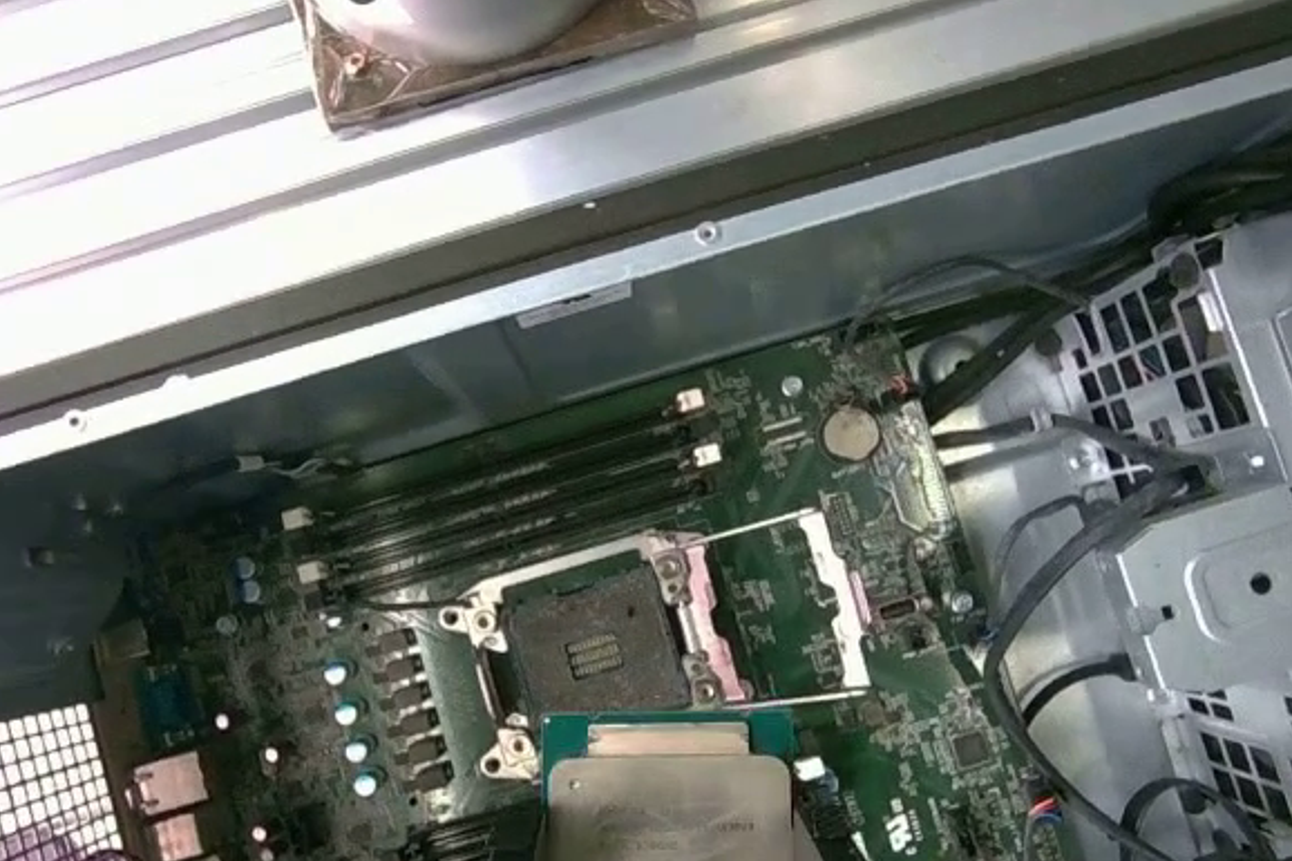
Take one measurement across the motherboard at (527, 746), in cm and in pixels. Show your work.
True size ≈ 30.0 cm
Edges: (151, 853), (983, 617)
Size in pixels = √((983 − 151)² + (853 − 617)²) = 865 px
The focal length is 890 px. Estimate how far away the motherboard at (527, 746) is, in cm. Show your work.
Distance = focal length × true size ÷ size in pixels = 890 × 30.0 ÷ 865 = 30.9 cm
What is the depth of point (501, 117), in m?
0.37
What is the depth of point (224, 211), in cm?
36.7
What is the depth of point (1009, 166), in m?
0.18
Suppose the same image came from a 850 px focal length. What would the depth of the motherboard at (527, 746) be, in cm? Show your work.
Distance = focal length × true size ÷ size in pixels = 850 × 30.0 ÷ 865 = 29.5 cm
